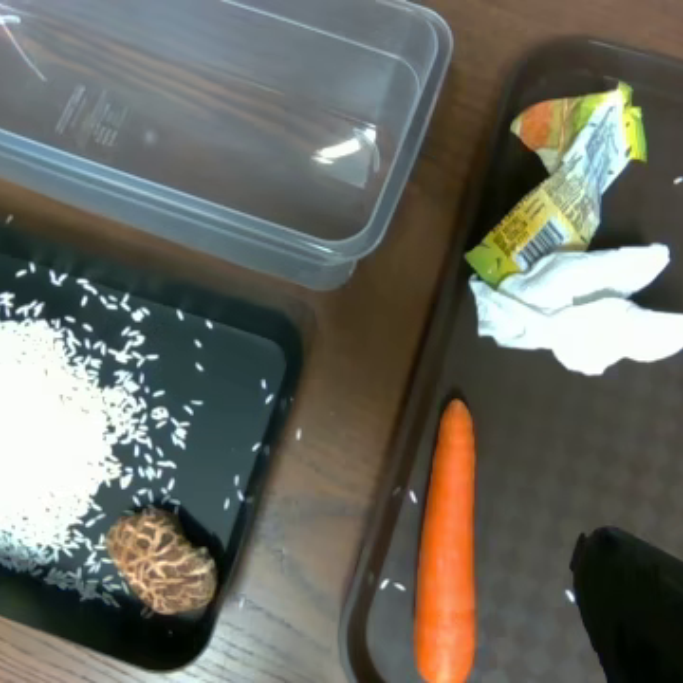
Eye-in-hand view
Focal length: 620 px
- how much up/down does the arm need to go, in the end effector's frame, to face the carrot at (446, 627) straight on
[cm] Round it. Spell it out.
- Down: eighteen centimetres
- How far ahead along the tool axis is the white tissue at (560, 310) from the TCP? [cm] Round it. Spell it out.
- Twenty-three centimetres
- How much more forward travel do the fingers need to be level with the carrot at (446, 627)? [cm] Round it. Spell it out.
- Fourteen centimetres
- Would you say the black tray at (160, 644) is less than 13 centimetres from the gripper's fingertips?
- No
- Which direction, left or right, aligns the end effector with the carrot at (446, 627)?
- Right
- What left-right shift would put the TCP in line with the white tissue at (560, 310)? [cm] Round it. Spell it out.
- Right: fourteen centimetres
